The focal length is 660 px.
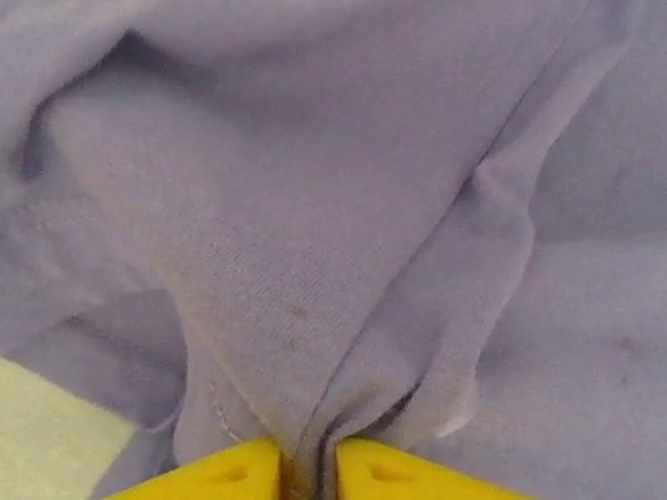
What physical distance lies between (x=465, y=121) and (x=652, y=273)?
0.071 metres

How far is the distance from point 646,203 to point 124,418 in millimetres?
162

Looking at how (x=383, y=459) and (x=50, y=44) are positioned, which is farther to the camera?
(x=50, y=44)

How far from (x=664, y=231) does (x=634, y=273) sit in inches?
0.59

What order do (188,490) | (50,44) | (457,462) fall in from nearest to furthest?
(188,490) < (50,44) < (457,462)

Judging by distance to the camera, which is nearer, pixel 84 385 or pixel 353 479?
pixel 353 479

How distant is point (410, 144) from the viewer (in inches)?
6.28

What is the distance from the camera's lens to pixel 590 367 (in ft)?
0.599

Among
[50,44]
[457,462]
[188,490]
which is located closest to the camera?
[188,490]

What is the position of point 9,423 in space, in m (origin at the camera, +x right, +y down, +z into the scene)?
(-0.096, 0.052, 0.191)

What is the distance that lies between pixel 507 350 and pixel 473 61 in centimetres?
7.6

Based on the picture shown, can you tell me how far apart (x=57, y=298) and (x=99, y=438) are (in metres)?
0.051

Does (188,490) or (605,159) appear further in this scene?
(605,159)

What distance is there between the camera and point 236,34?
15.0cm

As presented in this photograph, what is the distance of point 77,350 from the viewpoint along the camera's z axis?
183 millimetres

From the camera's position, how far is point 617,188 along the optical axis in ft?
0.606

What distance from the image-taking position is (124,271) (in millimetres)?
165

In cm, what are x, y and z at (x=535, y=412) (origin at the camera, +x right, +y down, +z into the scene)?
(5.3, 4.3, 17.6)

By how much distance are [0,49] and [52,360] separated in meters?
0.086

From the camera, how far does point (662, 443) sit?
18.8 centimetres

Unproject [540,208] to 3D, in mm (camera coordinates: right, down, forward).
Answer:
(56, -11, 180)

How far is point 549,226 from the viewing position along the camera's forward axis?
18.1 centimetres

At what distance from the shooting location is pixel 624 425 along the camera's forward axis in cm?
18.4
